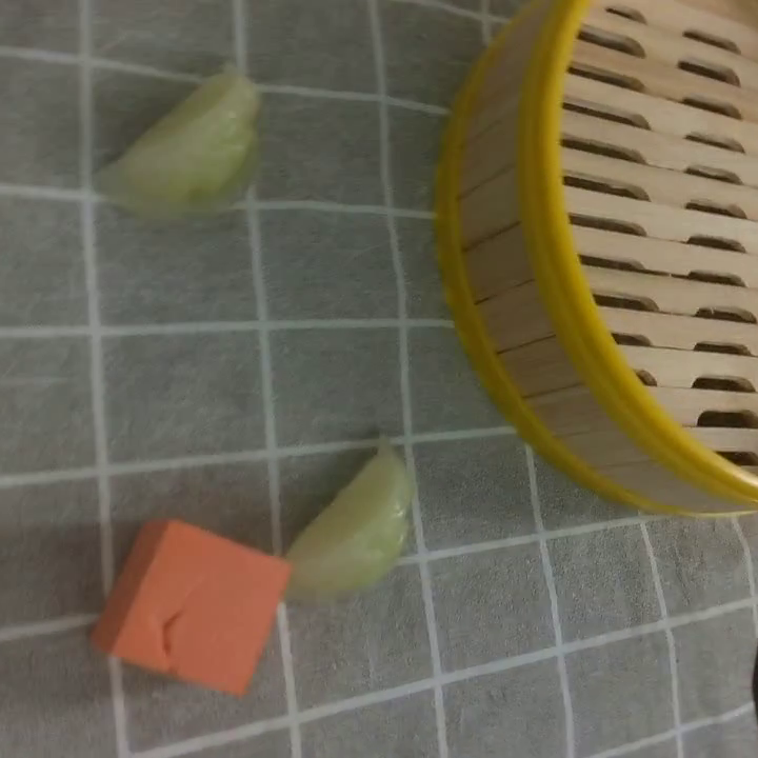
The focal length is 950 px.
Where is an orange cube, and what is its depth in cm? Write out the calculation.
Location: (190, 612)
Edges: (117, 577), (267, 634)
Apparent size = sqrt((267 - 117)**2 + (634 - 577)**2) = 160 px
True size ~ 4.3 cm
Depth = focal length * true size / apparent size = 950 * 4.3 / 160 = 25.5 cm
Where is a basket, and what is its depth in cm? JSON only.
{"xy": [710, 243], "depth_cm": 37.6}
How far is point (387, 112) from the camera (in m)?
0.34
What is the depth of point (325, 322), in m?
0.31
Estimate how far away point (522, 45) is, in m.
0.32
